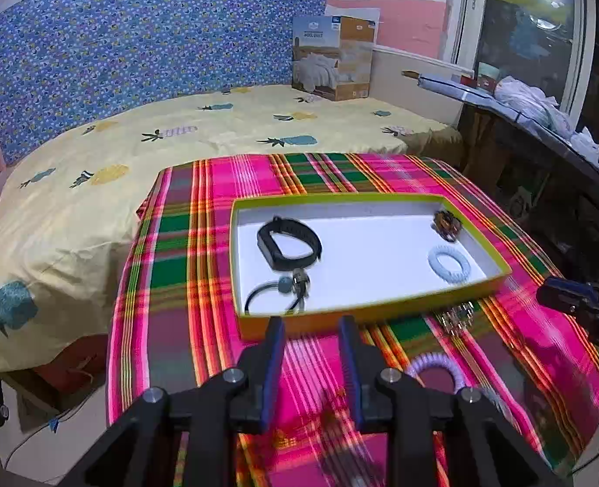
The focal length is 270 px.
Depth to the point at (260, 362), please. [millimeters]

85 millimeters

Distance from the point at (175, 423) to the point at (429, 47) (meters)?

1.691 meters

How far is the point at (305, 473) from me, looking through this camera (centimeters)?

11.8 centimeters

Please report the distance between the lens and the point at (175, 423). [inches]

2.4 inches

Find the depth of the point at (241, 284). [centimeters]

23.0 centimeters

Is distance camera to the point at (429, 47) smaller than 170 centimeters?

yes

